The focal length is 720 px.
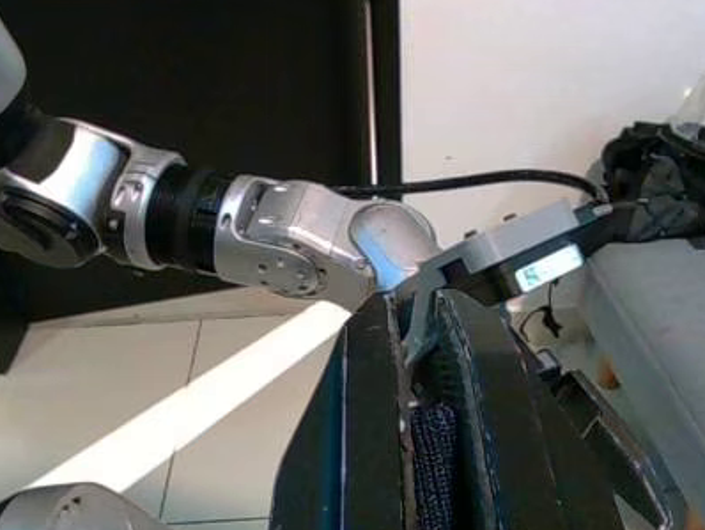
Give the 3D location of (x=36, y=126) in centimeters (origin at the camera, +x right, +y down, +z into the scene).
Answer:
(-15.1, -6.7, 33.7)

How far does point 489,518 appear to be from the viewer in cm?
6.8

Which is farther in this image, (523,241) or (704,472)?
(704,472)

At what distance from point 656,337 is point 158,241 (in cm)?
74.6

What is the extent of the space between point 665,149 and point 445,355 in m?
1.061

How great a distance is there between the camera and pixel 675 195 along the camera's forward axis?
102.2 centimetres

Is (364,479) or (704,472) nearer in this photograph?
(364,479)

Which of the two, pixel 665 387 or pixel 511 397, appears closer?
pixel 511 397

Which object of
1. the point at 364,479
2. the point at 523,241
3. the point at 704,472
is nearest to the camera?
the point at 364,479

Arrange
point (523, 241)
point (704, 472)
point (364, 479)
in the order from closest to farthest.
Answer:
point (364, 479) → point (523, 241) → point (704, 472)

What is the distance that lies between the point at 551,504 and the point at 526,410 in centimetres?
1.1

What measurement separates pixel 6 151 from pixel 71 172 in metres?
0.030

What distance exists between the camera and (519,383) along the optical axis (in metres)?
0.081

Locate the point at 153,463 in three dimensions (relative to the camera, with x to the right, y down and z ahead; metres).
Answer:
(-0.342, 0.338, 1.246)

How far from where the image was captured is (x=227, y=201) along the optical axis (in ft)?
1.153

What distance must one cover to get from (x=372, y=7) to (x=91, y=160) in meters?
0.790

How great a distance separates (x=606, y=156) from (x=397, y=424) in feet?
3.607

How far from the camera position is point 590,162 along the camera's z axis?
3.765 ft

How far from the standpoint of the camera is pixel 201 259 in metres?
0.360

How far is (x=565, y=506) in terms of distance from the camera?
0.069 m

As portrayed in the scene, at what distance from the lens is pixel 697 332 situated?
0.899 m

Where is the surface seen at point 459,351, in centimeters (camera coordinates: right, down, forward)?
(1.3, 1.0, 8.7)

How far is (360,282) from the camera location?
0.345m
